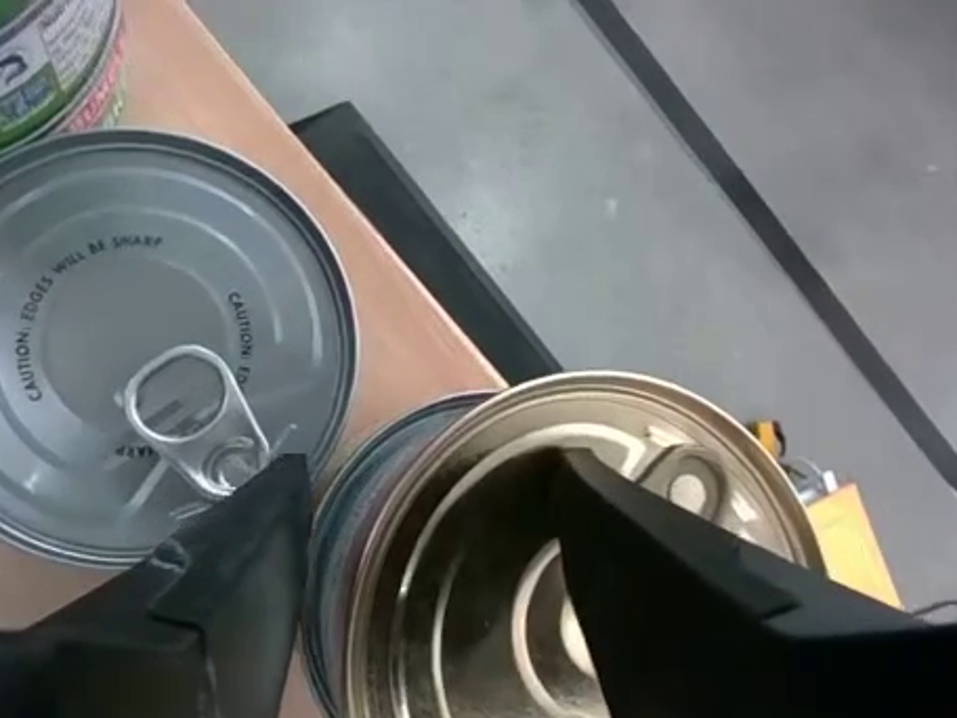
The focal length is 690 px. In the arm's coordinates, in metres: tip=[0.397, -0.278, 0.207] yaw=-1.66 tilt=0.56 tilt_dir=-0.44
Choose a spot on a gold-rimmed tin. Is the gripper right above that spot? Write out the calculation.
Gold-rimmed tin: at (548, 551)
Going straight down, the gripper lands at: (448, 488)
Gap right in the image ≈ 0.013 m
Gap up in the image ≈ -0.009 m
Image right, in the arm's axes = (cos(yaw), sin(yaw)) = (cos(-1.66), sin(-1.66)) = (-0.089, -0.996)
Image up, in the arm's axes = (-sin(yaw), cos(yaw)) = (0.996, -0.089)
Move = gap right × image right + gap up × image up = 0.013 × (-0.089, -0.996) + (-0.009) × (0.996, -0.089) = (-0.010, -0.012) m
Goal = tip + move = (0.397, -0.278) + (-0.010, -0.012) = (0.387, -0.290) m
Length of the move = √((-0.010)² + (-0.012)²) = 0.016 m
Lined up (within 0.02 m)? 0.016 < 0.02, so yes
